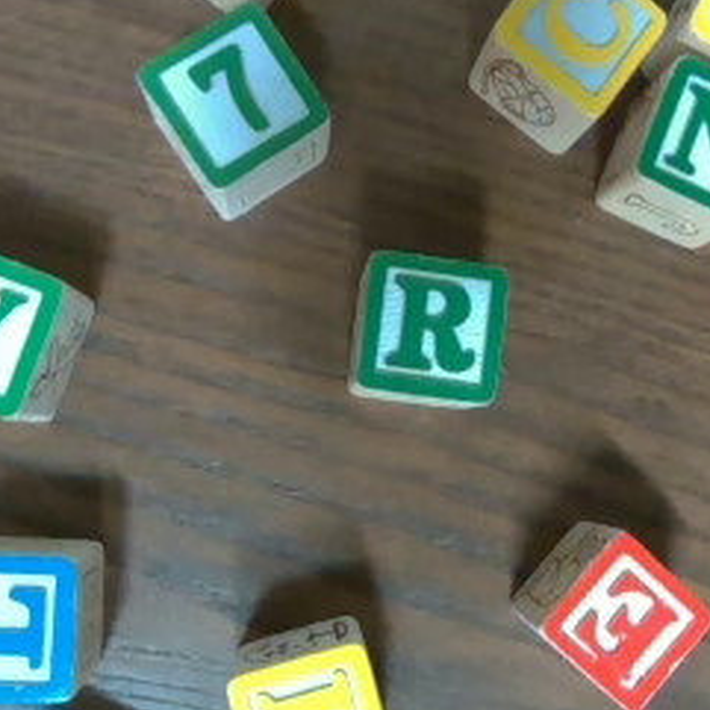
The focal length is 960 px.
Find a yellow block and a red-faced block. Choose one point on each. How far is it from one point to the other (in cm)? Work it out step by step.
Yellow block: pixel (307, 699), depth ≈ 20.0 cm
Red-faced block: pixel (602, 602), depth ≈ 20.8 cm
Gap across the image ≈ 6.6 cm
Depth gap = 20.8 − 20.0 = 0.8 cm
Distance = √(gap across the image² + depth gap²) = √(6.6² + 0.8²) = 6.6 cm
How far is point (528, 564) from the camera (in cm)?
23.7
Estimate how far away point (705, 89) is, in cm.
21.0
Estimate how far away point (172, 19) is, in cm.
22.4
